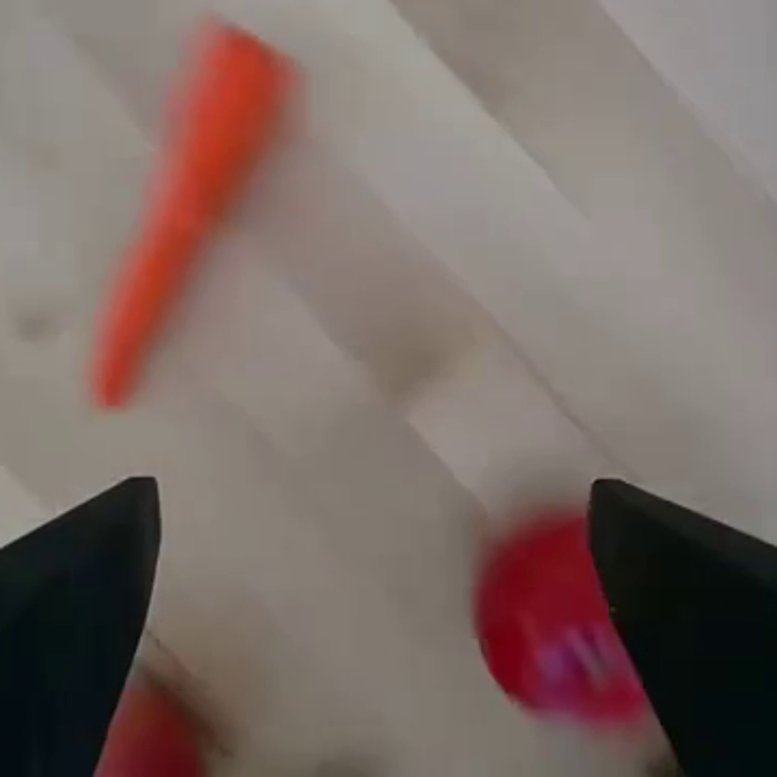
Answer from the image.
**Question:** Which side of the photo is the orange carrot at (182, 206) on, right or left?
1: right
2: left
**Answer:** 2: left

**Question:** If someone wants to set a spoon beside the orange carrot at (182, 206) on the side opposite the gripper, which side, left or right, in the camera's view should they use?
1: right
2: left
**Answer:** 2: left

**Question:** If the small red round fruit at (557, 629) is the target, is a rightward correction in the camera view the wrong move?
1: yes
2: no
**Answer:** 2: no

